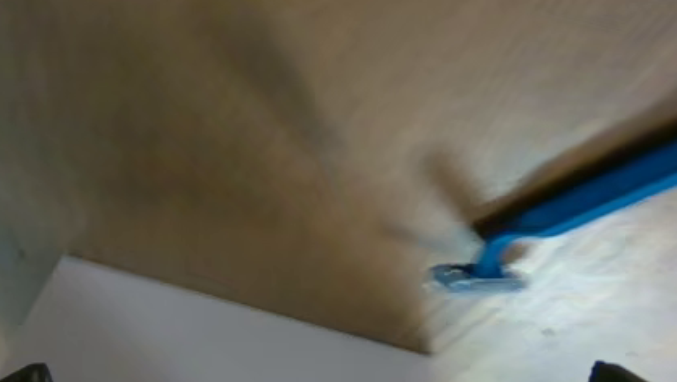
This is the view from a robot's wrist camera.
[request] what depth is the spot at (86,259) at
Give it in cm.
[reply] Roughly 24.7 cm from the viewpoint.
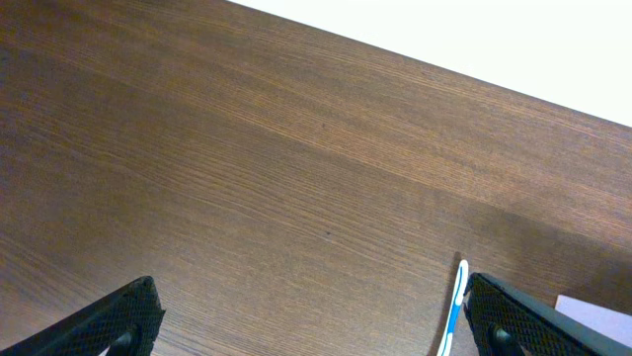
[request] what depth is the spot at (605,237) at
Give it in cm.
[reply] Roughly 37.0 cm from the viewpoint.
